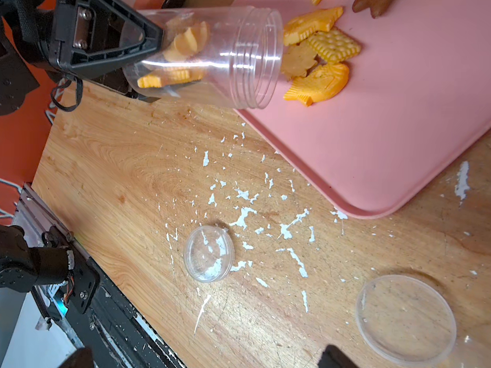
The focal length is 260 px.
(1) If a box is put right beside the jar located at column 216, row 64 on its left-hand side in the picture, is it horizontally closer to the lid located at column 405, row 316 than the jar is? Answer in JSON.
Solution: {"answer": "no"}
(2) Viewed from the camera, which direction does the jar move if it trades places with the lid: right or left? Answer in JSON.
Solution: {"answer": "right"}
